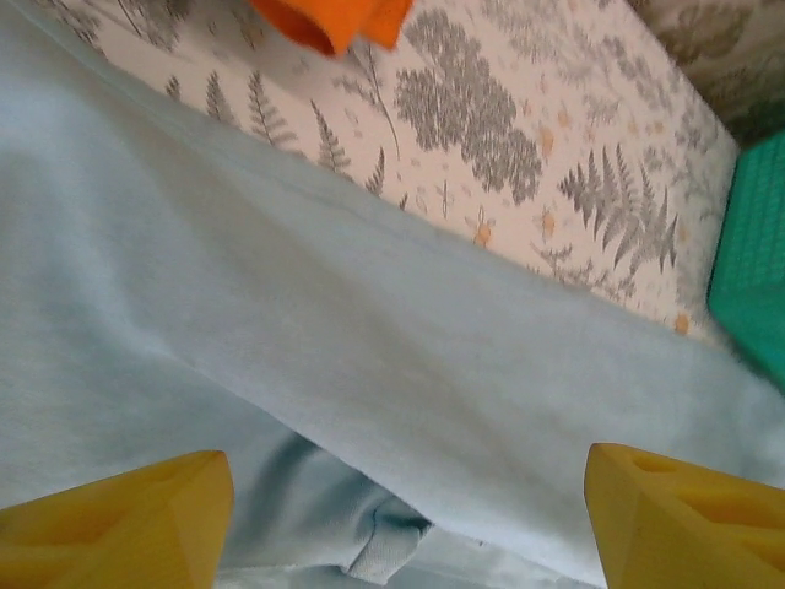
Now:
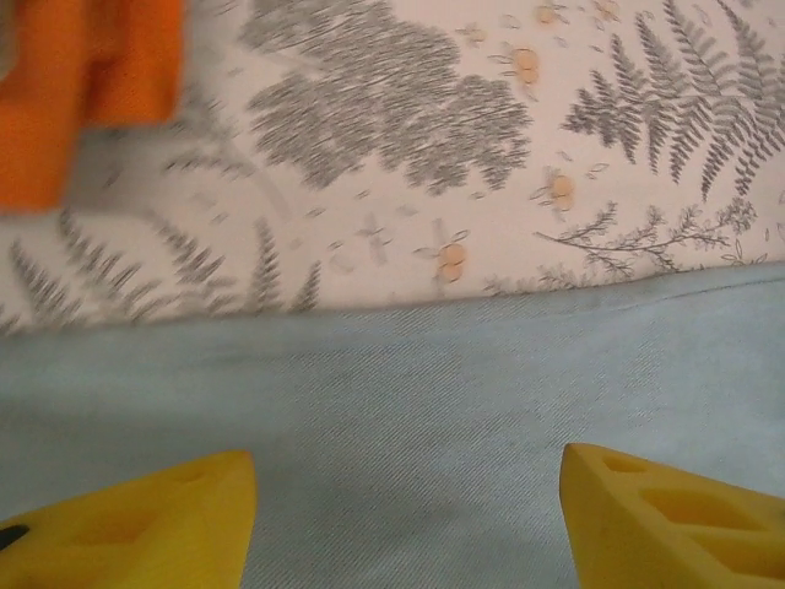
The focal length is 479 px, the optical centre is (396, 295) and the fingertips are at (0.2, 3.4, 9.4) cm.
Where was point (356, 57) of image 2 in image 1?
[463, 82]
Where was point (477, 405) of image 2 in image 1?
[461, 320]
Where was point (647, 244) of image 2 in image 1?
[583, 280]
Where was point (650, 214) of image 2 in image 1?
[588, 262]
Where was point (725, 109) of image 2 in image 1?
[632, 222]
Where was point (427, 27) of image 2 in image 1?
[503, 88]
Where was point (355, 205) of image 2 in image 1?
[439, 171]
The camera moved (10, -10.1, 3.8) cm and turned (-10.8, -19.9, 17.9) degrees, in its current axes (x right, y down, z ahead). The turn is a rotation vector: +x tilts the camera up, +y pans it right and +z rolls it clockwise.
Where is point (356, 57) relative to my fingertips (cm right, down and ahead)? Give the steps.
Match in image 1: (463, 82)
Lens distortion: small
Without the rotation = (463, 82) rotated by (10.8, 19.9, -17.9) degrees = (561, -108)
Parallax in x = 561 − 356 = 205 px
Pixels from centre = 561 − 396 = 165 px
Depth = (focal length × move right − pixels from centre × move ahead) / parallax = (479 × 10 − 165 × 3.8) / 205 = (4790 − 627) / 205 = 4163 / 205 = 20.3 cm
Right of the camera = (x − centre x) × depth / focal length = (356 − 396) × 20.3 / 479 = -1.7 cm
Down from the camera = (y − centre y) × depth / focal length = (57 − 295) × 20.3 / 479 = -10.1 cm
Offset = (right, down, depth) − fingertips = (-1.7, -10.1, 20.3) − (0.2, 3.4, 9.4) = (-1.9, -13.5, 10.9) cm
Between the fingers? no
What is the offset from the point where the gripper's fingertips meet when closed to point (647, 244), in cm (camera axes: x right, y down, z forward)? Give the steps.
Match in image 1: (583, 280)
Lens distortion: small
Without the rotation = (583, 280) rotated by (10.8, 19.9, -17.9) degrees = (791, 69)
Parallax in y = 69 − 244 = -175 px
Pixels from centre = 69 − 295 = -226 px
Depth = (focal length × move down − pixels from centre × move ahead) / parallax = (479 × (-10.1) − (-226) × 3.8) / (-175) = (-4837.9 − (-858.8)) / (-175) = -3979.1 / (-175) = 22.7 cm
Right of the camera = (x − centre x) × depth / focal length = (647 − 396) × 22.7 / 479 = 11.9 cm
Down from the camera = (y − centre y) × depth / focal length = (244 − 295) × 22.7 / 479 = -2.4 cm
Offset = (right, down, depth) − fingertips = (11.9, -2.4, 22.7) − (0.2, 3.4, 9.4) = (11.7, -5.8, 13.3) cm
Between the fingers? no
